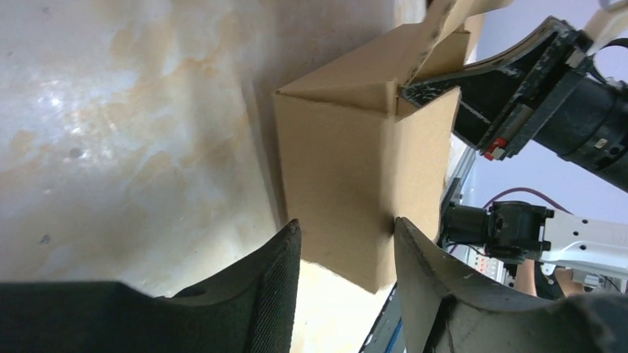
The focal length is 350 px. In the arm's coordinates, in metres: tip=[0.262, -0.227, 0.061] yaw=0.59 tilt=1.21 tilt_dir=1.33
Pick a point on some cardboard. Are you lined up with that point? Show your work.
Cardboard: pixel (364, 144)
Going straight down, the gripper lands at: (349, 225)
Error right in the picture ~ -0.005 m, ignoring height (the point only appears right of the landing spot because of the viewpoint)
Error up in the picture ~ 0.034 m
Picture right, in the arm's axes = (cos(yaw), sin(yaw)) = (cos(0.59), sin(0.59)) = (0.831, 0.556)
Picture up, in the arm's axes = (-sin(yaw), cos(yaw)) = (-0.556, 0.831)
Move = error right * picture right + error up * picture up = -0.005 * (0.831, 0.556) + 0.034 * (-0.556, 0.831) = (-0.023, 0.025) m
Target = tip + move = (0.262, -0.227) + (-0.023, 0.025) = (0.239, -0.202) m
Distance to move = sqrt((-0.023)**2 + 0.025**2) = 0.034 m
Lined up (within 0.02 m)? 0.034 >= 0.02, so no
